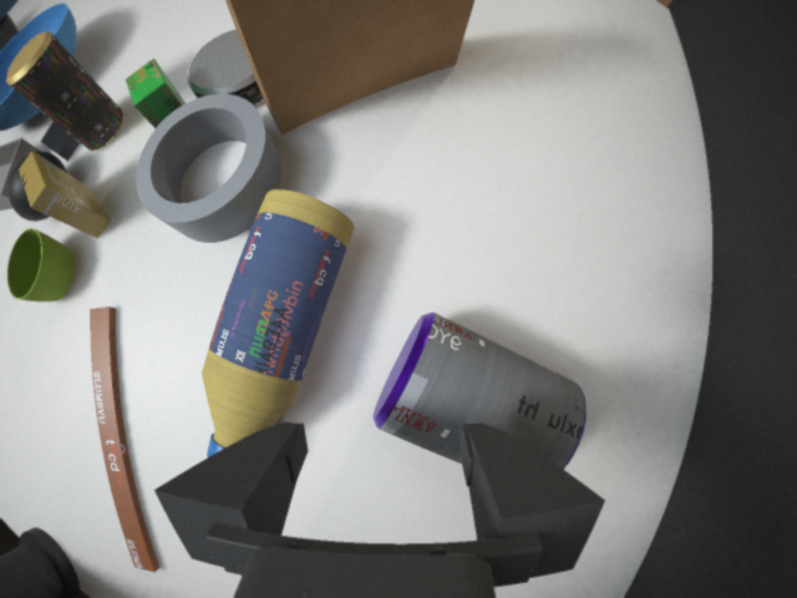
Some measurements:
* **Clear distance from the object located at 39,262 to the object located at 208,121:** 11.2 centimeters
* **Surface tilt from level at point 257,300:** 2°
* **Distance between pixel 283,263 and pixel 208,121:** 14.7 centimeters
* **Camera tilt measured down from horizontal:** 81°
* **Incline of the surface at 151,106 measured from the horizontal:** 90°
